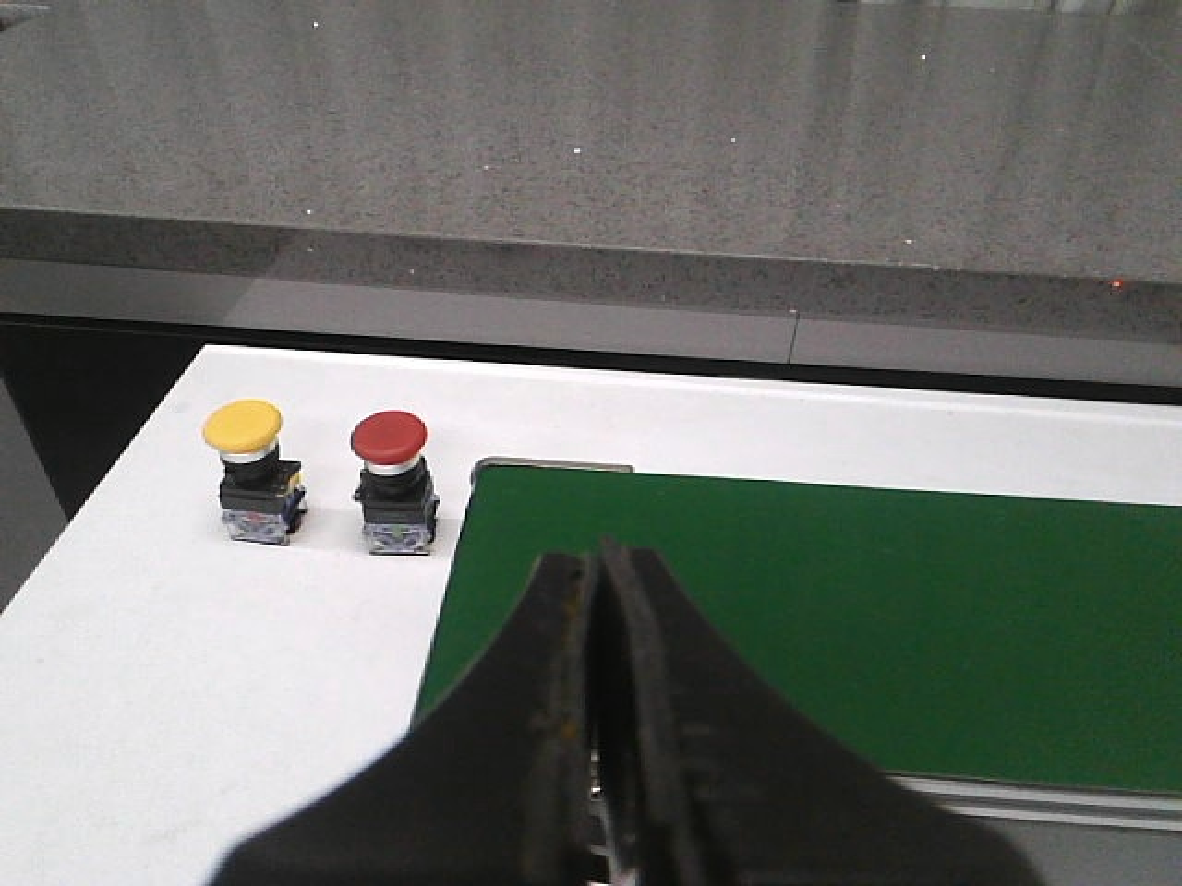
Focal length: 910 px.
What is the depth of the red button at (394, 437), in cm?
45.5
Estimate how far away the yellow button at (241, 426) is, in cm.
44.3
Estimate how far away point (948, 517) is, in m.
0.427
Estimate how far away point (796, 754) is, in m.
0.066
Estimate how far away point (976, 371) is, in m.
0.615
